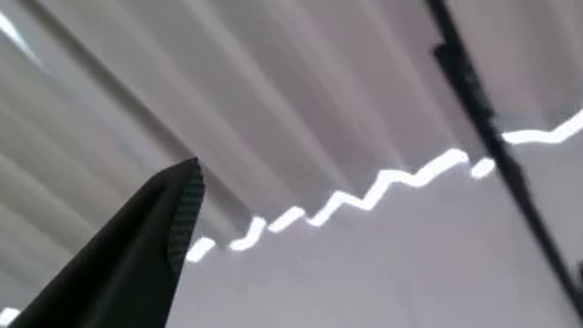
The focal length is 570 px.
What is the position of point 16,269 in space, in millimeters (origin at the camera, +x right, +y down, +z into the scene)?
(-983, 386, 2163)

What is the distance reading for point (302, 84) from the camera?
4.753ft

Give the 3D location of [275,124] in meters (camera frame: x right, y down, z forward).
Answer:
(-0.042, -0.106, 1.549)

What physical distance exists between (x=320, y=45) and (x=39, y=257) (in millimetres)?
1344

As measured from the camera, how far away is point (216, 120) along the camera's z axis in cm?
156.4

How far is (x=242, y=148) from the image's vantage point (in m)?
1.63

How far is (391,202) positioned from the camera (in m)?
1.56

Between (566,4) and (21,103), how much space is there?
1.41m

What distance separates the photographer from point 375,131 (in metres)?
1.53

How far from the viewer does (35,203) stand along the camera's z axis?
1899 mm

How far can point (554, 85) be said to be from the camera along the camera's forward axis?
4.520 feet

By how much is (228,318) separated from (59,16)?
0.89m

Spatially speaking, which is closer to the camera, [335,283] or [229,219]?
[335,283]

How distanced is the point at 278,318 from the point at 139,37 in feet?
2.61

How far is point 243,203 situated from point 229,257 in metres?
0.18

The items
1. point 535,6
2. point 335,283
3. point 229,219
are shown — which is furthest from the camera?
point 229,219

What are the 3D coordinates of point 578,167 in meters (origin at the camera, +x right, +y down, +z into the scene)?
(0.684, 0.007, 1.274)

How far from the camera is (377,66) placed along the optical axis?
4.574 ft

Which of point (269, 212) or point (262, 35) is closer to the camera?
point (262, 35)

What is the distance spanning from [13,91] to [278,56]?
2.381 ft

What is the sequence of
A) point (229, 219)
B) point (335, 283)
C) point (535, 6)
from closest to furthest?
point (535, 6)
point (335, 283)
point (229, 219)

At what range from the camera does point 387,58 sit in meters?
1.38

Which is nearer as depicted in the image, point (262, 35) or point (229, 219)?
point (262, 35)
